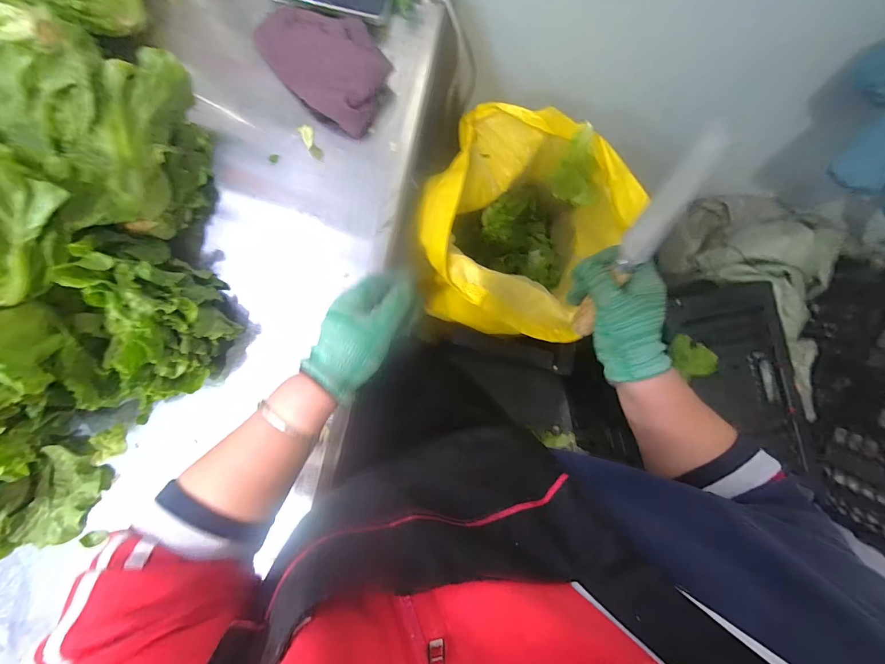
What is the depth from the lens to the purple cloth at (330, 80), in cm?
47.8
